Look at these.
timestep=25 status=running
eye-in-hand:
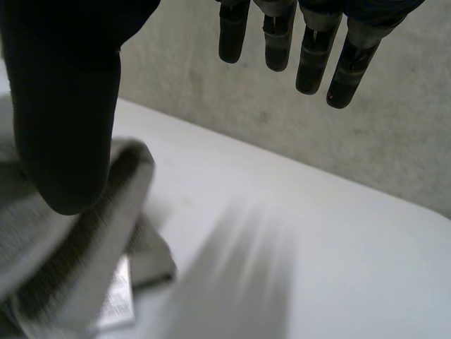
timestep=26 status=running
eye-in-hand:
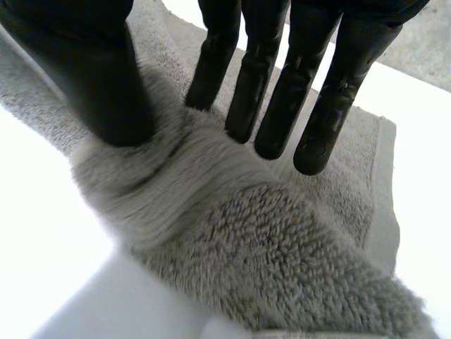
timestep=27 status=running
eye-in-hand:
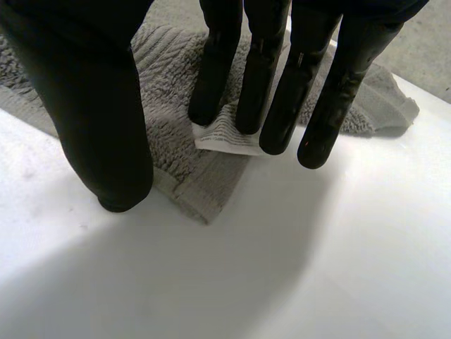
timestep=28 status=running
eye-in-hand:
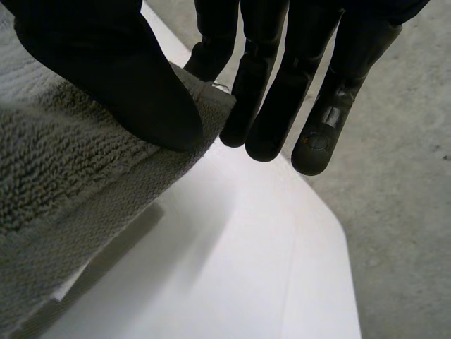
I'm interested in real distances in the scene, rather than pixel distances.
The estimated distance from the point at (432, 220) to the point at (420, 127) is 17.8 centimetres.
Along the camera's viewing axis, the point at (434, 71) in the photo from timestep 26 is 54.0 centimetres out.
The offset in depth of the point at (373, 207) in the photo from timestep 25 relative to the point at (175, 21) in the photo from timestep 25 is -11.4 centimetres.
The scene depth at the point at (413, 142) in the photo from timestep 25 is 56.2 centimetres.
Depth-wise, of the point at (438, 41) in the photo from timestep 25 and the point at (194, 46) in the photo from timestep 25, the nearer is the point at (438, 41) in the photo from timestep 25.
